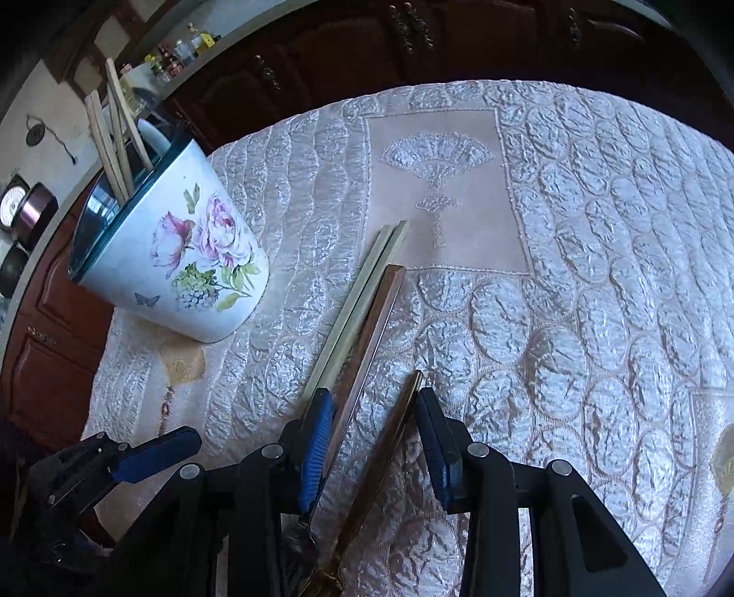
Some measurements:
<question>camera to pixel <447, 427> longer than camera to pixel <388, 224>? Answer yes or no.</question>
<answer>no</answer>
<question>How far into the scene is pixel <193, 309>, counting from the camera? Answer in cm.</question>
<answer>14.9</answer>
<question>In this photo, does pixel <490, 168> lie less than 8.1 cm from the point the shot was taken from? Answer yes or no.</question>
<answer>no</answer>
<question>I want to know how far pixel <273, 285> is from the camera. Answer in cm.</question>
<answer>18.5</answer>
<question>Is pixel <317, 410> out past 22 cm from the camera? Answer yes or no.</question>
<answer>no</answer>
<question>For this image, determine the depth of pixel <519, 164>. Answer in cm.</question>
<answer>14.6</answer>
